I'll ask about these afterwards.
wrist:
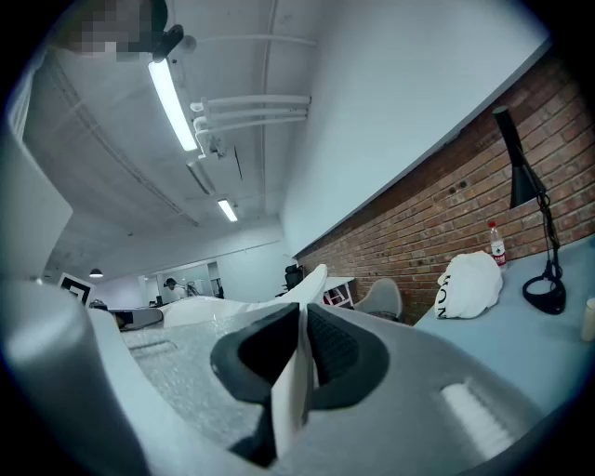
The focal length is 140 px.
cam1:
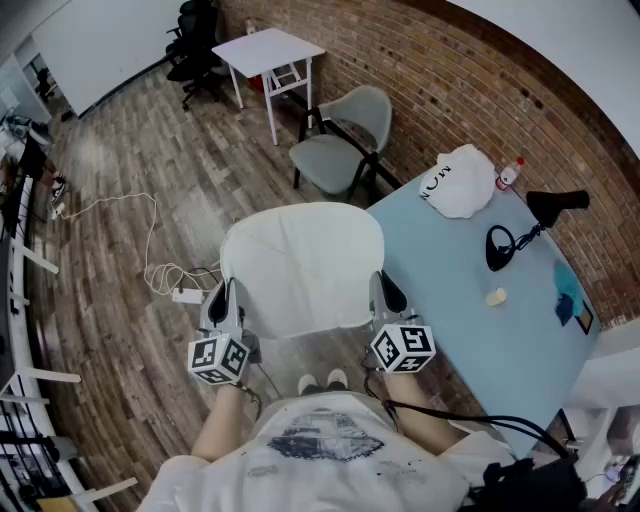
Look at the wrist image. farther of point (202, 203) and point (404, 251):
point (202, 203)
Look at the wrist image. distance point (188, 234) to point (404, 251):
19 ft
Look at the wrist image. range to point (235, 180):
8 ft
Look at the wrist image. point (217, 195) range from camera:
10 ft
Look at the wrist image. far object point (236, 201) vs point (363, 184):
point (236, 201)
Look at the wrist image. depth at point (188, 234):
14 ft
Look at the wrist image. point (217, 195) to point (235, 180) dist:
3 ft
